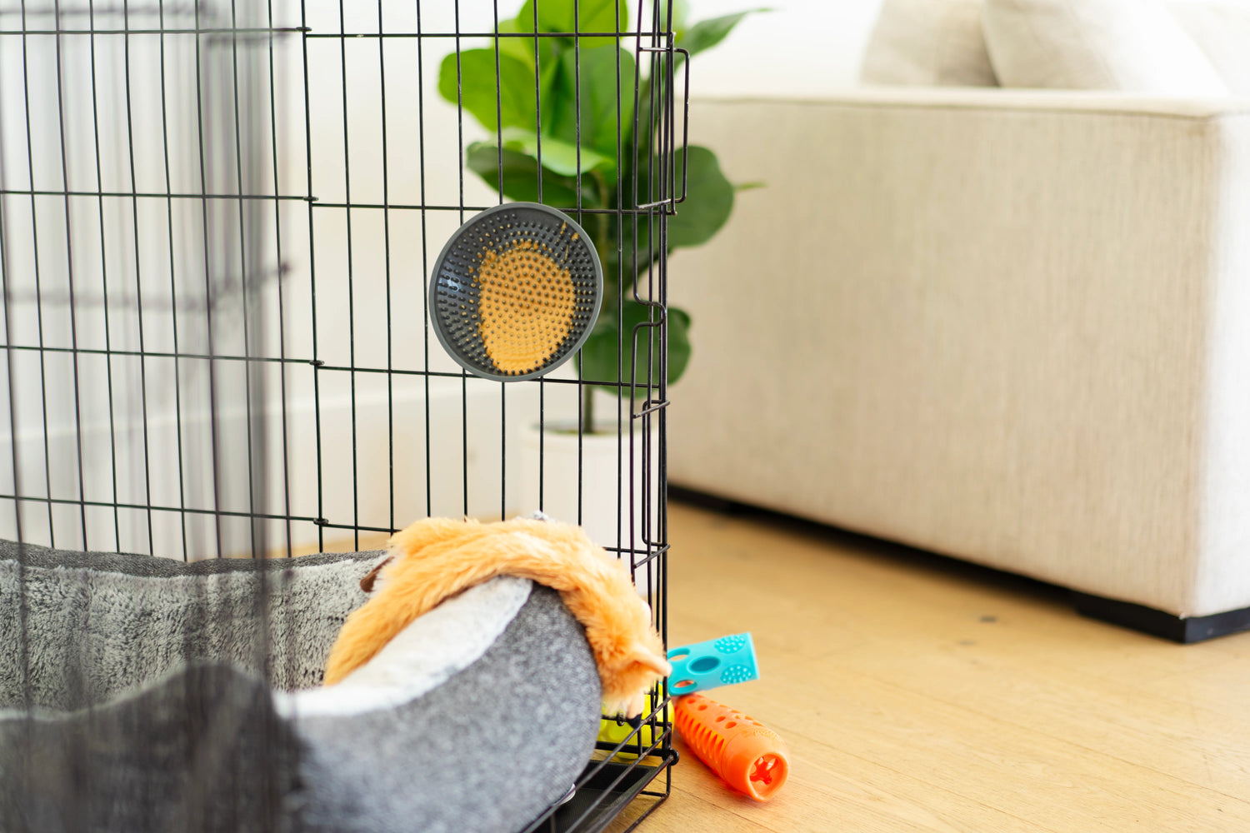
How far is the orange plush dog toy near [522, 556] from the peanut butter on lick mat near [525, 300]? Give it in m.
0.24
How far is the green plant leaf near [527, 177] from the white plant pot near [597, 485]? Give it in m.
0.34
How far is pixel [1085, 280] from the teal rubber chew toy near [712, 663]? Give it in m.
0.66
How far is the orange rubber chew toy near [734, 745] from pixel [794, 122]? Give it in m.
0.95
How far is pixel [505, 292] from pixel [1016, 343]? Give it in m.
0.74
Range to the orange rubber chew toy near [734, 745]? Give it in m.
1.60
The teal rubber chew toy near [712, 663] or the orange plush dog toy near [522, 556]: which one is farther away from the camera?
teal rubber chew toy
